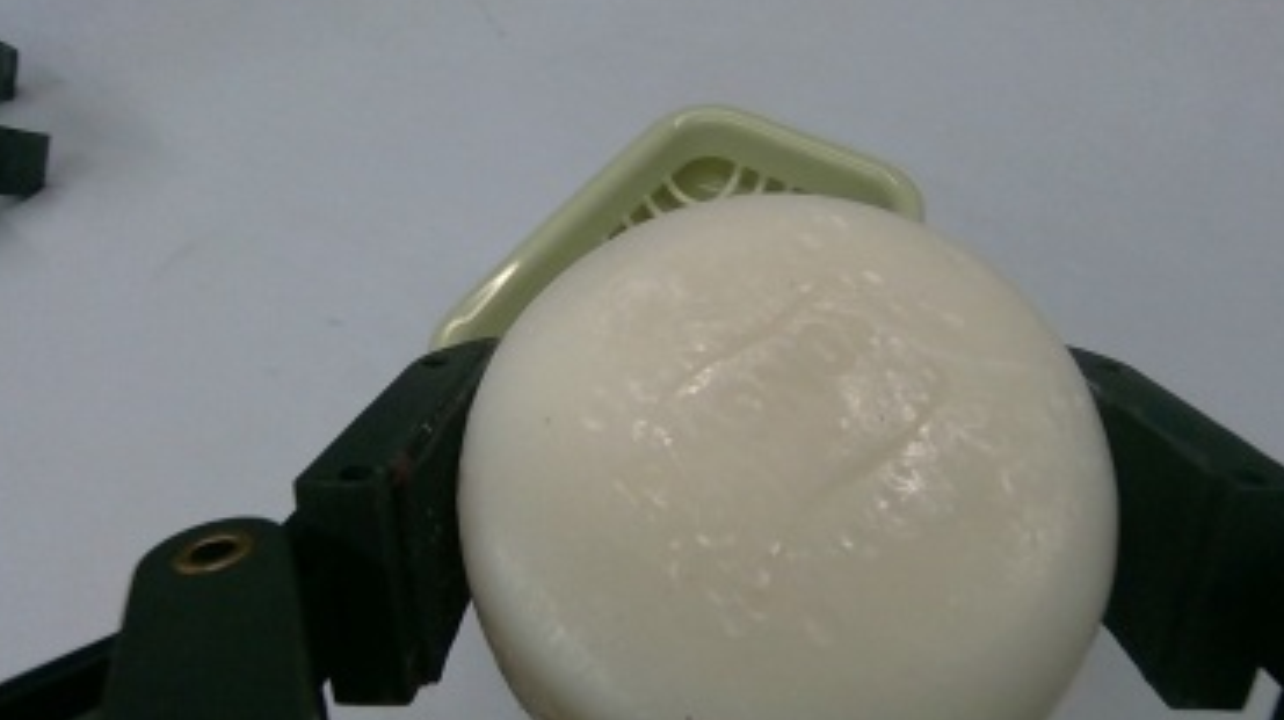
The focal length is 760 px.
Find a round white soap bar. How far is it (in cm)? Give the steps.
Position in the image: (788, 478)
Edge pixels: (461, 486), (1111, 486)
Span in pixels = 1111 − 461 = 650 px
Real span ≈ 6.2 cm
Distance = focal length × real span ÷ span in pixels = 760 × 6.2 ÷ 650 = 7.2 cm
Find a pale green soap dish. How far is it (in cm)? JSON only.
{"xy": [711, 154], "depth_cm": 22.8}
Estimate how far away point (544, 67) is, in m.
0.299
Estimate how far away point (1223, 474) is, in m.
0.068
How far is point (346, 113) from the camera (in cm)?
29.1
